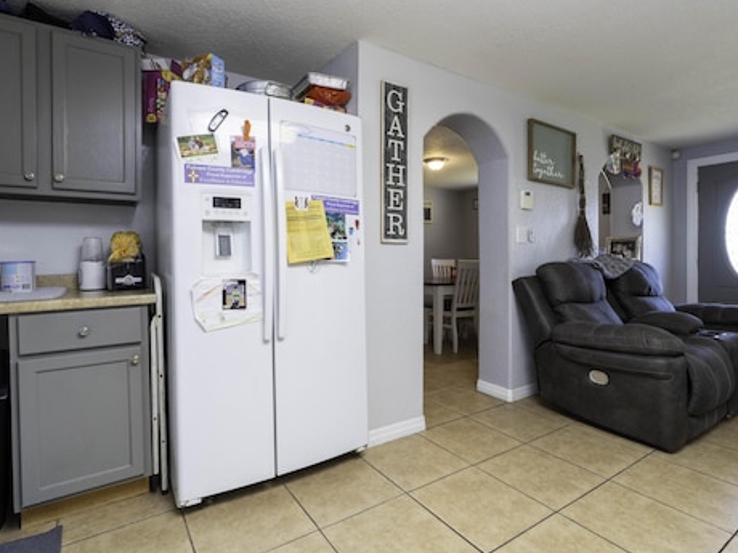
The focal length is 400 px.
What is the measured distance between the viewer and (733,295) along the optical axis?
418 cm

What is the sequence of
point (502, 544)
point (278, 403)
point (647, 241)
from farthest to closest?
1. point (647, 241)
2. point (278, 403)
3. point (502, 544)

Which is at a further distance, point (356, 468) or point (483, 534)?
point (356, 468)

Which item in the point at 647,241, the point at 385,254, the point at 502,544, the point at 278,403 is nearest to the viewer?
the point at 502,544

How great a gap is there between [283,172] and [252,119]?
0.26m

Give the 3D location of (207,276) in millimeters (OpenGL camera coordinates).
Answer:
(-682, 5, -1642)

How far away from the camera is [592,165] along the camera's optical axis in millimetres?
3561

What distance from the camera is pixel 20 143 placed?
1.62 metres

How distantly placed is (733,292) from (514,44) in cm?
377

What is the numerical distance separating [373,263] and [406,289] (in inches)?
11.7

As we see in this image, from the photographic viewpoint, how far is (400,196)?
235 centimetres

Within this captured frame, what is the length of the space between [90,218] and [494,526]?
2417 mm

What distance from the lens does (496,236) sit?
303 centimetres

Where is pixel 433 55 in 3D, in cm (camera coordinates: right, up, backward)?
(38, 134, -234)

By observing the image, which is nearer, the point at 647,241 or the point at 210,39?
the point at 210,39

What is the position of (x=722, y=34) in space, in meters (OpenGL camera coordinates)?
(1.90, 1.31, -2.14)

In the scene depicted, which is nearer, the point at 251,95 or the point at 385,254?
the point at 251,95

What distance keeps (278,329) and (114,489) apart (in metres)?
1.00

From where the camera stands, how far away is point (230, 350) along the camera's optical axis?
5.56 feet

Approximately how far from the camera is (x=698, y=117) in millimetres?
3499

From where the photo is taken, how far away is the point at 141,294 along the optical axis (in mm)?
1735

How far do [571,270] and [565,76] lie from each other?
1.33 meters

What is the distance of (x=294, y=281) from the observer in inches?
72.1
